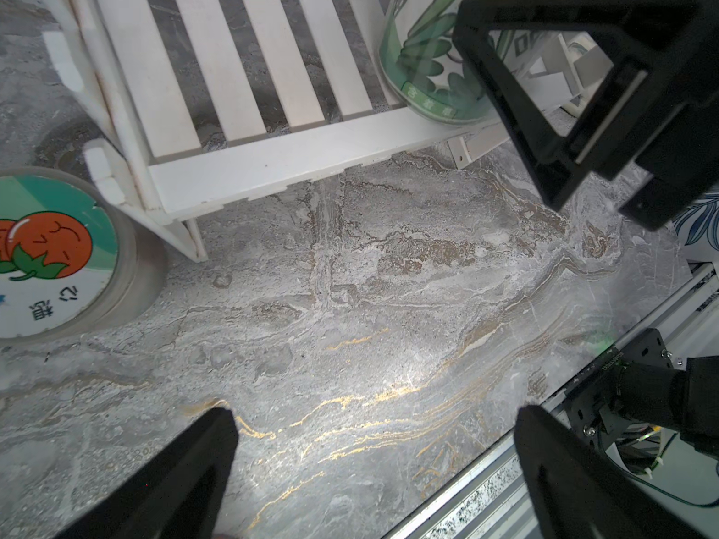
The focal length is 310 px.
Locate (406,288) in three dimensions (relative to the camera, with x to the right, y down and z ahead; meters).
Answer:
(0.048, 0.017, 0.313)

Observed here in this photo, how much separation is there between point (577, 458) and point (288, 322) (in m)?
0.233

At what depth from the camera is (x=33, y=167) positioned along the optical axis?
0.534 feet

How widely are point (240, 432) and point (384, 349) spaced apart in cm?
13.6

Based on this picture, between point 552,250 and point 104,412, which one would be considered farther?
point 552,250

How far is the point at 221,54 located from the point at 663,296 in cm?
60.7

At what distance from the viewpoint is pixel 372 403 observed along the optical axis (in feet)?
0.959

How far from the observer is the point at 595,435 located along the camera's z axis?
355 mm

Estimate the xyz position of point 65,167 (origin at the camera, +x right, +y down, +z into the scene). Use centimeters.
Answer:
(-21.9, -7.2, 23.9)

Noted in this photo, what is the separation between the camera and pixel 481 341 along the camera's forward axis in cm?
33.4

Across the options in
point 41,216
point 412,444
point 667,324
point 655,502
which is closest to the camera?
point 655,502

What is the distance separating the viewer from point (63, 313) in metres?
0.161

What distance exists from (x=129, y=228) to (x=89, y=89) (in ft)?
0.291

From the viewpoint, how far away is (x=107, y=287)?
0.553 ft

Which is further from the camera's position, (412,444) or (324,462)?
(412,444)

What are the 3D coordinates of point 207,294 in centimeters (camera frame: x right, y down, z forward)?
(-12.2, 1.8, 26.0)

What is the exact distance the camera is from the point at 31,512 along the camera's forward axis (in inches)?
8.64

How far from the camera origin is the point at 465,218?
34.4 centimetres

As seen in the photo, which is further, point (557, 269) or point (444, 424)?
point (557, 269)

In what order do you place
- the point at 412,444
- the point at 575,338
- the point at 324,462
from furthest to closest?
the point at 575,338, the point at 412,444, the point at 324,462

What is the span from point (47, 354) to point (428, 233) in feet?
1.046

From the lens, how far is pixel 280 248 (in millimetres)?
280

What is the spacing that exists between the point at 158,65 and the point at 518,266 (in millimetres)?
367
